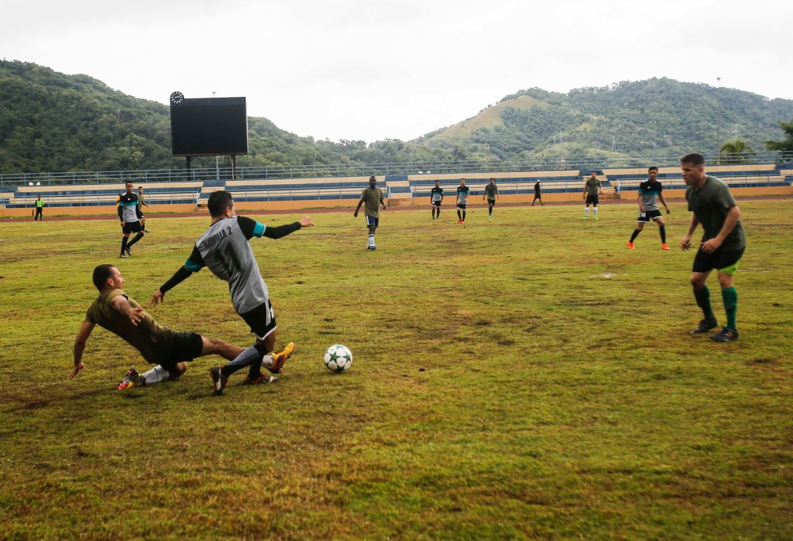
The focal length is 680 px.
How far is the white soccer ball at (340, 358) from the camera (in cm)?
613.7
